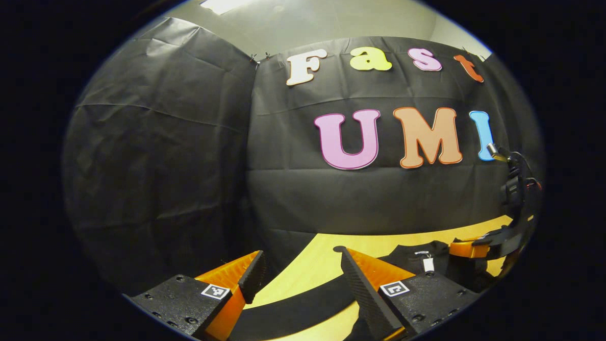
1. What's nearer the camera in this picture, the spot at pixel (253, 233) or the spot at pixel (184, 230)?
spot at pixel (184, 230)
2. Is the spot at pixel (183, 188) nearer the camera than the spot at pixel (420, 139) is?
Yep.
3. Along the viewing direction, how far away is the spot at pixel (305, 83) (m)? Round it. Just the number.
0.81
4. Give the depth of the spot at pixel (281, 233) relative to the camera. Measure in m. Round it. Just the number.
0.83
5. Estimate the distance that separates the spot at pixel (184, 230) and the spot at pixel (420, 139). Measure in m. Round it. Just the number.
1.03
